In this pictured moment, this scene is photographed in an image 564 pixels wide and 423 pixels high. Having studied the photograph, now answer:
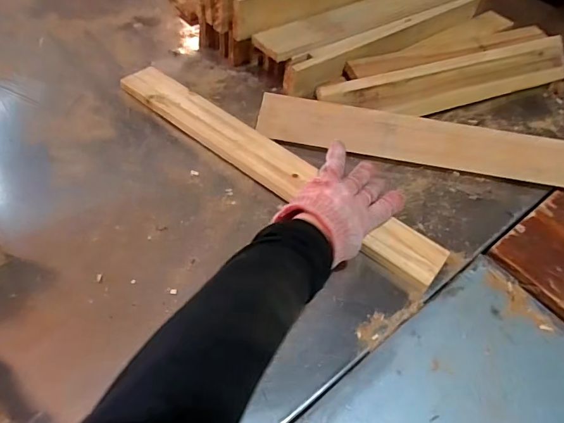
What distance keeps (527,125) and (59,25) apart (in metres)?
0.785

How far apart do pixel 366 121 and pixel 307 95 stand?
116mm

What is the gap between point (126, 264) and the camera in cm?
43.1

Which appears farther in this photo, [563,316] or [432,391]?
[563,316]

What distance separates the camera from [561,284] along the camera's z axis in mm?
456

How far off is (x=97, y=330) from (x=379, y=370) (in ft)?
0.851

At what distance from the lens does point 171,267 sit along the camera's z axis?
0.432 m

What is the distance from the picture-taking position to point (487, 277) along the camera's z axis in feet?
1.484

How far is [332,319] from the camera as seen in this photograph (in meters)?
0.410

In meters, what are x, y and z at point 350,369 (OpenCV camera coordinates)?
(0.062, 0.142, 0.377)

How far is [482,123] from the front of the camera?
0.651m

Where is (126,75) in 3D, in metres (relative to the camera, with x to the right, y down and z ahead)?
(-0.226, -0.198, 0.611)

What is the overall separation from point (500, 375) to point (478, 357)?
23 mm

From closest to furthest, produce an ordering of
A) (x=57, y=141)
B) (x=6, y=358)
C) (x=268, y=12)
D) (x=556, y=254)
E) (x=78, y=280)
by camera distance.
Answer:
(x=6, y=358) < (x=78, y=280) < (x=556, y=254) < (x=57, y=141) < (x=268, y=12)

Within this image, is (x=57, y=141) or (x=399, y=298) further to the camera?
(x=57, y=141)

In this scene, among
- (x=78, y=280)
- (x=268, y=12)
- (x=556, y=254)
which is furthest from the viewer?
(x=268, y=12)

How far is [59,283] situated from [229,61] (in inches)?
17.35

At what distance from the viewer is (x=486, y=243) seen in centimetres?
49.0

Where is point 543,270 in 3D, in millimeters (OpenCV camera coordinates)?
(291, 66, 467)

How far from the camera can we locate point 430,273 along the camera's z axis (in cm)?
43.8

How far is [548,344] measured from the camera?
0.411 metres

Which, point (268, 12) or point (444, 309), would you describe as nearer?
point (444, 309)

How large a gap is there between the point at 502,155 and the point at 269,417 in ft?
1.474
